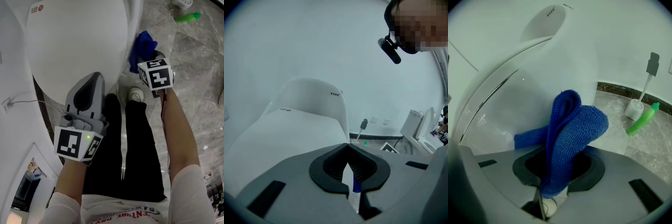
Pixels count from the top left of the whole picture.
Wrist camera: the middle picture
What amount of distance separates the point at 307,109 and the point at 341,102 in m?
0.203

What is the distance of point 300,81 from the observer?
13.53 inches

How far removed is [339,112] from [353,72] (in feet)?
1.635

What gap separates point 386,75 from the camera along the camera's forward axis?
1.949ft

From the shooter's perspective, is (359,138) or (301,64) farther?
(359,138)

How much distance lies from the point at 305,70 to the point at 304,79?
362 millimetres

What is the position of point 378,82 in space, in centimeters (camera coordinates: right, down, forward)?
(48.9, -34.5, 63.5)

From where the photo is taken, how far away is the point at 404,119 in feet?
2.694

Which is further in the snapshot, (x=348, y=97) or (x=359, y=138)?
(x=359, y=138)

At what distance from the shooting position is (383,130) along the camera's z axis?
2.931ft

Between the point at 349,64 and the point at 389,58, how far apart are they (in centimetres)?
54.1

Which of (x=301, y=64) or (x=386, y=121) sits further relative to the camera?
(x=386, y=121)

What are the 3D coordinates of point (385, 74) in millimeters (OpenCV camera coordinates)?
(574, -461, 592)

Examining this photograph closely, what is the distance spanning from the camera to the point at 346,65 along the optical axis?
1.902 feet

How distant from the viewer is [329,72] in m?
0.606

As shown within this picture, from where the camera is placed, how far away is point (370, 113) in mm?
779

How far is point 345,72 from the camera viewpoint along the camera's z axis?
60.5 cm
